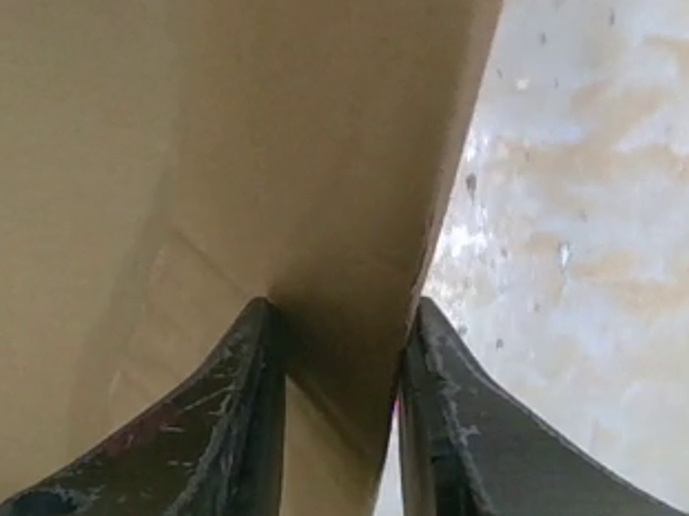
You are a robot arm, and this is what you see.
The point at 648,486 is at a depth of 25.3 centimetres.
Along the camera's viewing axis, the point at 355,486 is 14.9 centimetres out.
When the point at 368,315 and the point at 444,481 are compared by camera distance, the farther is the point at 368,315.
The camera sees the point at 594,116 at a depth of 23.2 centimetres.
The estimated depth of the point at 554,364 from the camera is 24.4 centimetres.
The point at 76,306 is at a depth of 20.6 centimetres.
